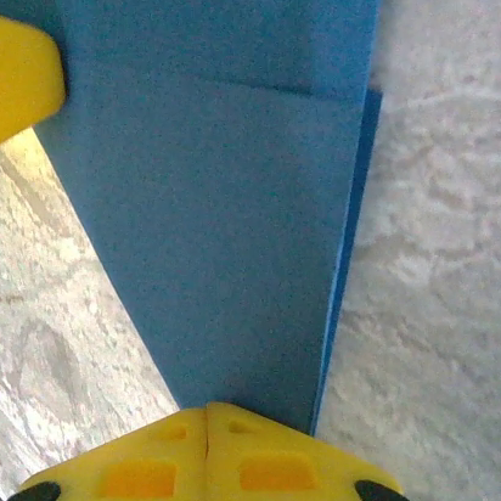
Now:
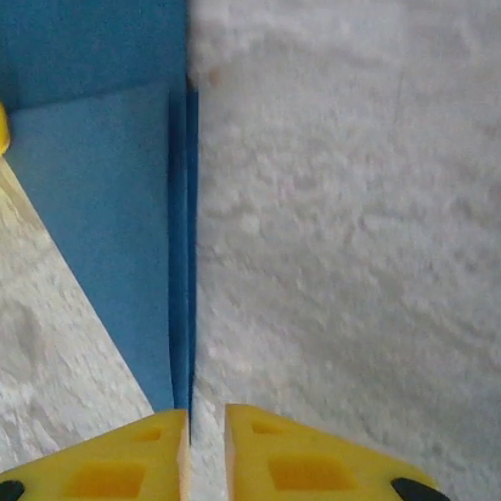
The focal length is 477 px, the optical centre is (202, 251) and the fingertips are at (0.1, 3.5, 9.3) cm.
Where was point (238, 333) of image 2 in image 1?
[381, 432]
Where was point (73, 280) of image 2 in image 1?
[120, 310]
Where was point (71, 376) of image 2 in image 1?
[123, 427]
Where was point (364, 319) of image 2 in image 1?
out of view
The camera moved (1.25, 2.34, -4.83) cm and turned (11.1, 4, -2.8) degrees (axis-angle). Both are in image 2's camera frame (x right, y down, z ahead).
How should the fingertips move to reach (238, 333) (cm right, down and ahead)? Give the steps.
In image 1: (381, 432)
Lens distortion: small
Corrected for the turn = (381, 432) rotated by (-11.1, -4, 2.8) degrees = (348, 550)
Shift in y = 550 - 333 = 217 px
Pixels from centre = 550 - 251 = 299 px
Depth = (focal length × move down - pixels from centre × move ahead) / shift = (477 × 2.34 - 299 × (-4.83)) / 217 = (1116.18 - (-1444.17)) / 217 = 2560.35 / 217 = 11.8 cm
Right of the camera = (x - centre x) × depth / focal length = (238 - 202) × 11.8 / 477 = 0.9 cm
Down from the camera = (y - centre y) × depth / focal length = (333 - 251) × 11.8 / 477 = 2.0 cm
From the fingertips = (right, down, depth) - fingertips = (0.9, 2.0, 11.8) - (0.1, 3.5, 9.3) = (0.8, -1.5, 2.5) cm
Between the fingers? no
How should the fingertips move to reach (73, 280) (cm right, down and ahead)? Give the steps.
In image 1: (120, 310)
Lens distortion: small
Corrected for the turn = (120, 310) rotated by (-11.1, -4, 2.8) degrees = (75, 404)
Shift in y = 404 - 280 = 124 px
Pixels from centre = 404 - 251 = 153 px
Depth = (focal length × move down - pixels from centre × move ahead) / shift = (477 × 2.34 - 153 × (-4.83)) / 124 = (1116.18 - (-738.99)) / 124 = 1855.17 / 124 = 15.0 cm
Right of the camera = (x - centre x) × depth / focal length = (73 - 202) × 15.0 / 477 = -4.1 cm
Down from the camera = (y - centre y) × depth / focal length = (280 - 251) × 15.0 / 477 = 0.9 cm
From the fingertips = (right, down, depth) - fingertips = (-4.1, 0.9, 15.0) - (0.1, 3.5, 9.3) = (-4.2, -2.6, 5.7) cm
Between the fingers? no
